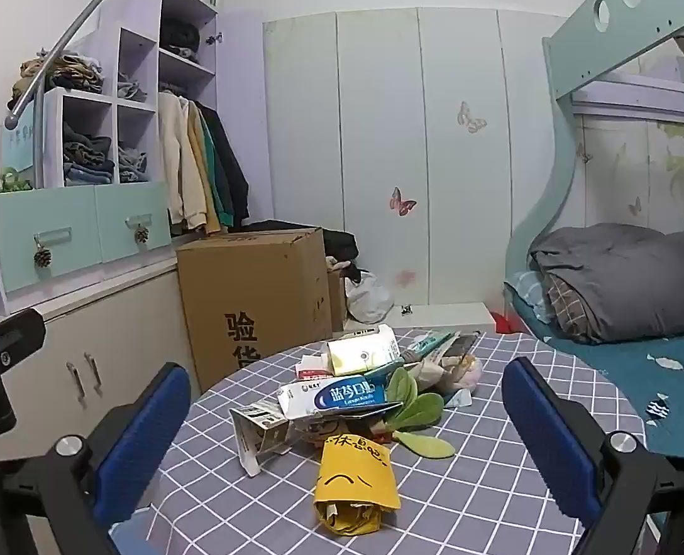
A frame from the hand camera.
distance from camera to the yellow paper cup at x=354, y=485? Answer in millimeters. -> 274mm.
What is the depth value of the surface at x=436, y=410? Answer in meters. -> The camera is 0.413m from the surface at x=436, y=410.
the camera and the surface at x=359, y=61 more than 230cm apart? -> no
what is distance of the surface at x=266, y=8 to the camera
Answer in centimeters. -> Close to 163.2cm.
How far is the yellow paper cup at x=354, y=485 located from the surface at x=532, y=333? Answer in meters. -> Roughly 1.283m.
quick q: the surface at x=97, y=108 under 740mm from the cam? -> no
